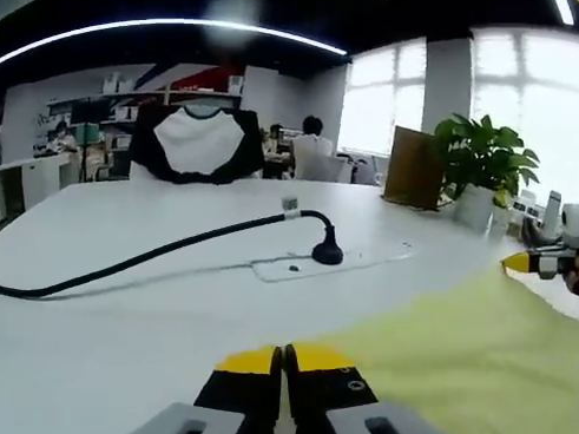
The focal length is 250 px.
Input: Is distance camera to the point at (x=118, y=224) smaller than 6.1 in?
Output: Nope.
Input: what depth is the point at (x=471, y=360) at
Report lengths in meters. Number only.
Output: 0.128
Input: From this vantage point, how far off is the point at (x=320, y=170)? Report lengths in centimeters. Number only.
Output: 251.9
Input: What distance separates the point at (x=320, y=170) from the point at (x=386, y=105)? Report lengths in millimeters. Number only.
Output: 1606
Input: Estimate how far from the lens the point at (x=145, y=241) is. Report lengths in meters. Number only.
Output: 0.279
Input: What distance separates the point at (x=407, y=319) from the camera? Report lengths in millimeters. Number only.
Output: 188
